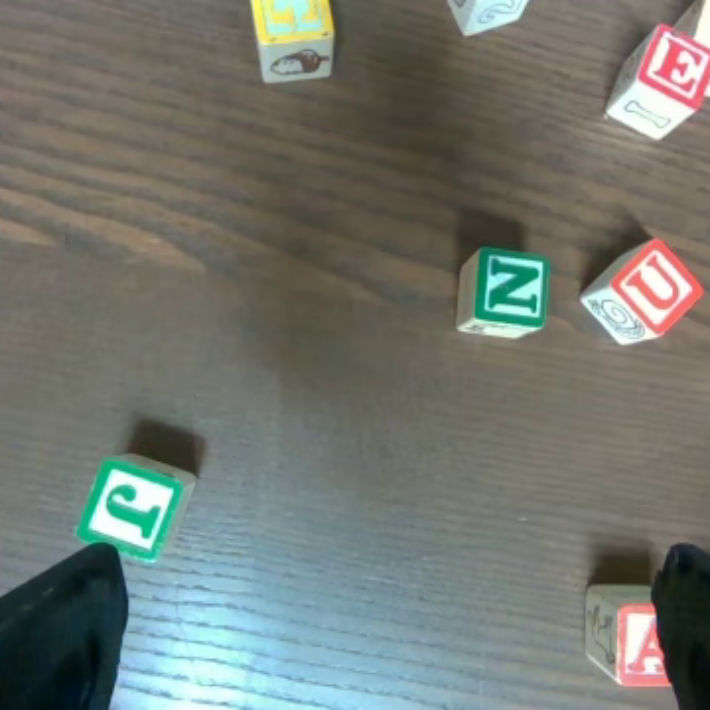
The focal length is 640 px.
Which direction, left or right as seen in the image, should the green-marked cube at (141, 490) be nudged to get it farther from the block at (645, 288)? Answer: left
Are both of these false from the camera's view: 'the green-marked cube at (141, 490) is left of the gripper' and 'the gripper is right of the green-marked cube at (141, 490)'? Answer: no
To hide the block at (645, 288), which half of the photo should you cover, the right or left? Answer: right
